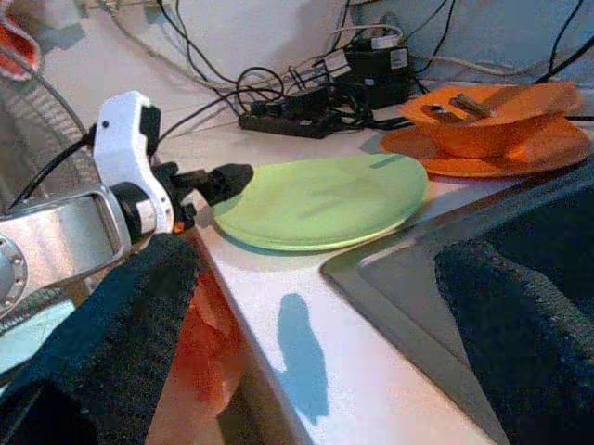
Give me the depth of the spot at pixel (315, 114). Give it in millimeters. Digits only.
633

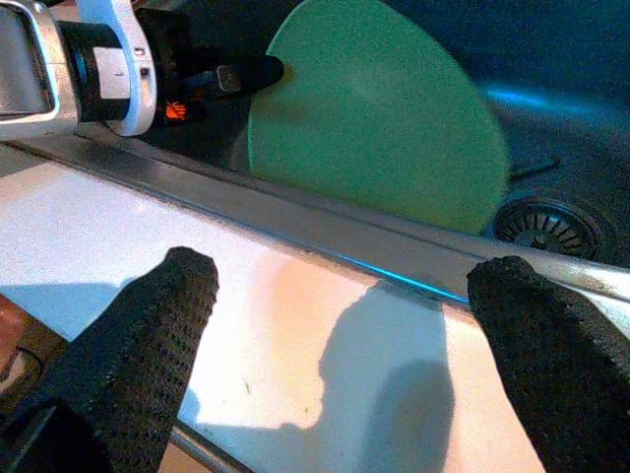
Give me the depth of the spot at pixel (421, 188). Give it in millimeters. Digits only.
307

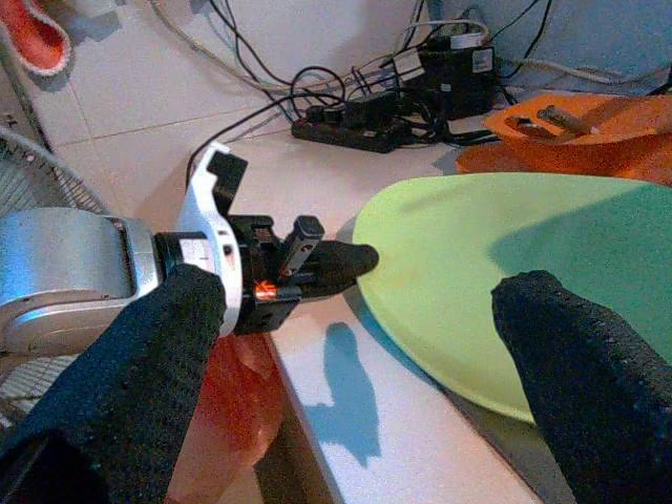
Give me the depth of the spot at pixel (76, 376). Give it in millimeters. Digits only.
63

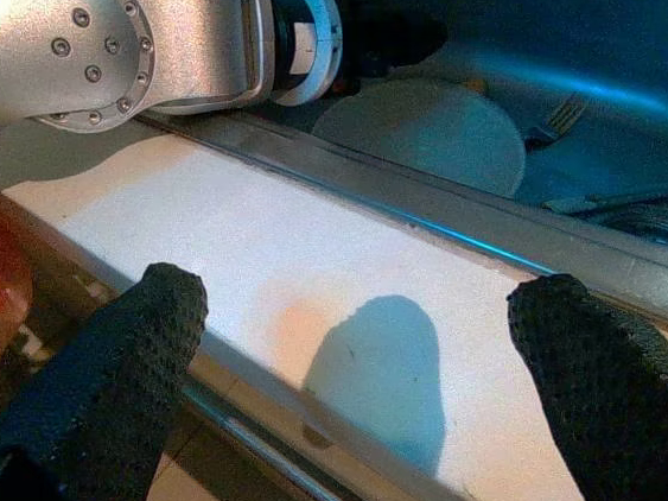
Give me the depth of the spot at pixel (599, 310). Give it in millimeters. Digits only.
80

